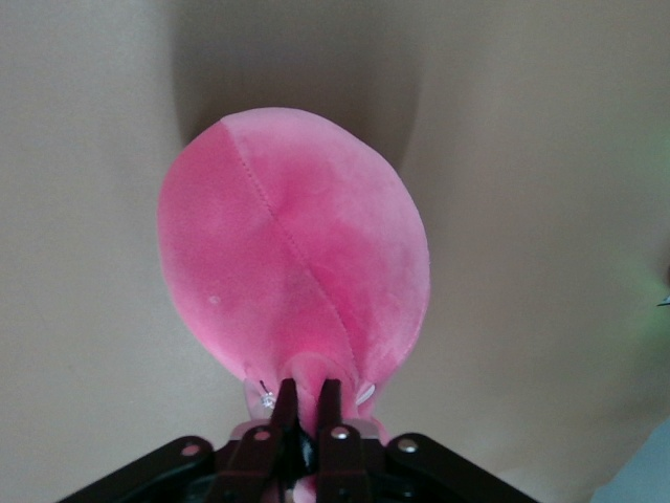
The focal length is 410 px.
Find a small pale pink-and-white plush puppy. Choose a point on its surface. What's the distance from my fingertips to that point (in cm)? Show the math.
Where the fingertips would meet: pixel (310, 400), depth ≈ 16.4 cm
Small pale pink-and-white plush puppy: pixel (291, 236), depth ≈ 16.5 cm
Ahead = object depth − fingertip depth = 16.5 − 16.4 = 0.1 cm
Right of the fingertips ≈ -0.8 cm
Down from the fingertips ≈ -6.7 cm
Straight-line distance = √(ahead² + right² + down²) = √(0.1² + (-0.8)² + (-6.7)²) = 6.7 cm
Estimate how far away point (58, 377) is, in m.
0.352
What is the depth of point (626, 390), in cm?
64.5
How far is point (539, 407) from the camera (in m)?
0.603
